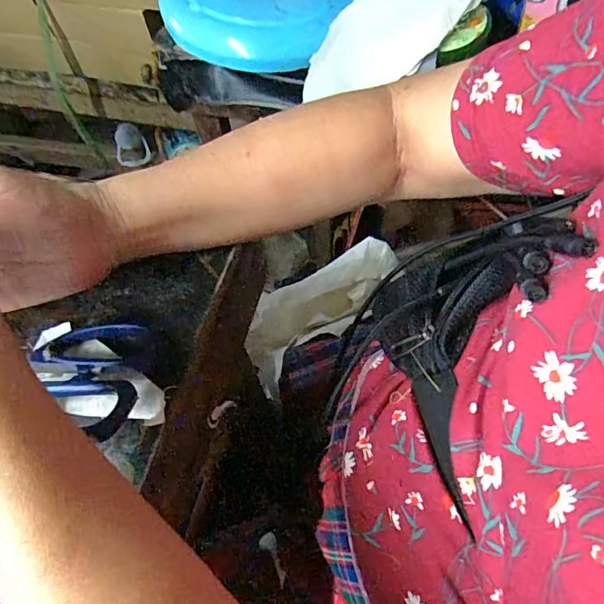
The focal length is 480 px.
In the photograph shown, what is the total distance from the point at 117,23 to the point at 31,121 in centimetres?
102.5

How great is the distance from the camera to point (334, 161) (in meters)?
0.32

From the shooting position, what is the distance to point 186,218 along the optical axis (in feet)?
1.03

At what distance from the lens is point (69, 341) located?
30.9cm

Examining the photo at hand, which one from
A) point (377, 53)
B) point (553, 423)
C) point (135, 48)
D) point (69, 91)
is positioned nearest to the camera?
point (553, 423)

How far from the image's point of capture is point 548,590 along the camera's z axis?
0.583 ft

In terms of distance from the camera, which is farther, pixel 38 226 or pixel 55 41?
pixel 55 41

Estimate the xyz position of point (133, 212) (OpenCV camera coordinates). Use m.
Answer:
(-0.104, -0.055, 0.302)

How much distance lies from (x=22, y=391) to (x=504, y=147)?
265mm

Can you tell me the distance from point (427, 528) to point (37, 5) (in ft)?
3.13

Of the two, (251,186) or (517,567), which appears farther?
(251,186)

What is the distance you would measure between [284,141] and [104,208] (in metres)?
0.12

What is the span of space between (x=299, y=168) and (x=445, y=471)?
210mm

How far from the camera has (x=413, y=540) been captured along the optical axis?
0.28 m

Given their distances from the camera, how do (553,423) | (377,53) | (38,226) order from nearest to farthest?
(553,423), (38,226), (377,53)

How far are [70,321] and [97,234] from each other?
0.06m

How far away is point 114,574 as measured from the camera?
0.18 metres

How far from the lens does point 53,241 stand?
0.29 m

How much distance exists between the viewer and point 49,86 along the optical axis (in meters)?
0.97

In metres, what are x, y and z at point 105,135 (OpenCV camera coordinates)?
(-0.433, -0.367, 1.082)

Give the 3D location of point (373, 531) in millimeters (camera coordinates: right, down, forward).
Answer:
(45, 144, 297)

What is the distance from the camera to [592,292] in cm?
21.3

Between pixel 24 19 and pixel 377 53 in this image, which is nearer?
pixel 377 53
